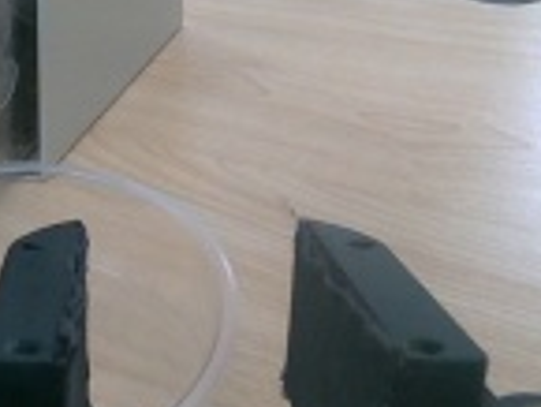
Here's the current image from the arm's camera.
<question>closer to camera: the spot at x=229, y=69 or the spot at x=277, y=188?</question>
<answer>The spot at x=277, y=188.</answer>
<question>Estimate how far from the lens the spot at x=457, y=237 is. Report lengths in meters.</question>
<answer>0.277 metres.</answer>
<question>How far away does the spot at x=24, y=24 sit from the point where this was shot in meters?</question>
<answer>0.265 metres.</answer>
<question>Give me the depth of the spot at x=248, y=91. Report lengths in meters.</question>
<answer>0.339 metres.</answer>
